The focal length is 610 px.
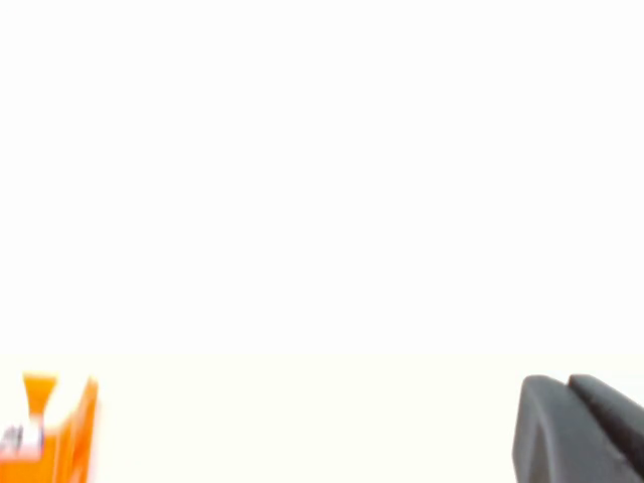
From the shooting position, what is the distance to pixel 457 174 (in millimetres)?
630

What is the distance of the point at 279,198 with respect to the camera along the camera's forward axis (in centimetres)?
61.4

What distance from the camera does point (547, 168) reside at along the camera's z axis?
63.7cm

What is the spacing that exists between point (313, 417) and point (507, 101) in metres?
0.381

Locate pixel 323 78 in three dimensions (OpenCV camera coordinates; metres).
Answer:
(0.003, -0.176, 0.612)

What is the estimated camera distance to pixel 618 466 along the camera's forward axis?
0.274 feet

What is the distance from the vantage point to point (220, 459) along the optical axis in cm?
62.6

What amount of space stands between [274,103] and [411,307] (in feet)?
0.822

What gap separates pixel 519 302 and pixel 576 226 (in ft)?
0.324

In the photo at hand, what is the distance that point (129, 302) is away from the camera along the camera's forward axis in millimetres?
610

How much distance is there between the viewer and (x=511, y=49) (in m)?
0.625

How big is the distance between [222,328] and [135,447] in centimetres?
14.7

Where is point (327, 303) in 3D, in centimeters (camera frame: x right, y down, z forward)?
(0.8, 5.0, 62.7)

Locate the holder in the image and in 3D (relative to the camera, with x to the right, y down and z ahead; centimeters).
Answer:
(62, 455), at (-20.2, 15.7, 48.3)

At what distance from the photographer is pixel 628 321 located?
65.4 centimetres
